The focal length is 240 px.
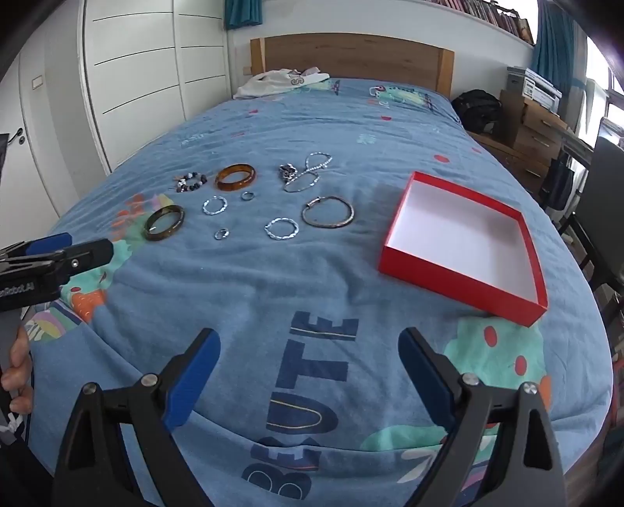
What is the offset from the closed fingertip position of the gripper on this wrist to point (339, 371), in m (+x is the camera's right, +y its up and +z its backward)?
(0.025, -0.053, -0.054)

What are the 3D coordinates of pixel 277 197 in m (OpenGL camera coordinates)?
(-0.046, 0.098, -0.351)

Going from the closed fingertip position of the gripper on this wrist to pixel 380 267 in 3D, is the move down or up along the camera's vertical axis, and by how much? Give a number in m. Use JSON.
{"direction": "up", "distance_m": 0.032}

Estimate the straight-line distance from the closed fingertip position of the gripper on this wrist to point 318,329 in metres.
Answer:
0.085

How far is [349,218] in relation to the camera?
30.7 cm

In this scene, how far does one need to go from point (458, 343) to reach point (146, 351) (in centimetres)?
31.1

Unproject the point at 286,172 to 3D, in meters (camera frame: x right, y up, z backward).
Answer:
(-0.038, 0.160, -0.401)

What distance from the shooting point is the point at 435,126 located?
0.758m

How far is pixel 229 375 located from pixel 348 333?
112 mm

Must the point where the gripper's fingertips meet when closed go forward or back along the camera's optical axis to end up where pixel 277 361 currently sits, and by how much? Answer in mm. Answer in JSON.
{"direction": "forward", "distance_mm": 63}

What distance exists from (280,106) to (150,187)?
724 mm

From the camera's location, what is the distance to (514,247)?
257 millimetres

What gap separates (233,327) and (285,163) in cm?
33.5

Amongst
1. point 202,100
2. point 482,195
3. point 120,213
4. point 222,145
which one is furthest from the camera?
point 202,100

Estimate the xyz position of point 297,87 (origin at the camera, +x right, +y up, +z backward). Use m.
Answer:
(-0.063, 1.071, -1.172)

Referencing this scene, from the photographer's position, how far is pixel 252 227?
0.310m

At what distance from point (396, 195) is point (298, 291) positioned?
0.232m

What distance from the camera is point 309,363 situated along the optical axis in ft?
0.624

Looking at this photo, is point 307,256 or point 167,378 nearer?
point 167,378

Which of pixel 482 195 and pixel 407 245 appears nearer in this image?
pixel 407 245

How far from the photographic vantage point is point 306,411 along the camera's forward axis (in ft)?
0.548

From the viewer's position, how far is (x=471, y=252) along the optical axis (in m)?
0.268

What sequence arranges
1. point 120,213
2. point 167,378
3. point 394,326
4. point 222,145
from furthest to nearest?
1. point 222,145
2. point 120,213
3. point 394,326
4. point 167,378

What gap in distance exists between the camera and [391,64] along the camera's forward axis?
1.202 meters

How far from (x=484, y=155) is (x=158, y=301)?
97.7 cm

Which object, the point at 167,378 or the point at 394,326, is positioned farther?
the point at 394,326

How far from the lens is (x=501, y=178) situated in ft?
1.466
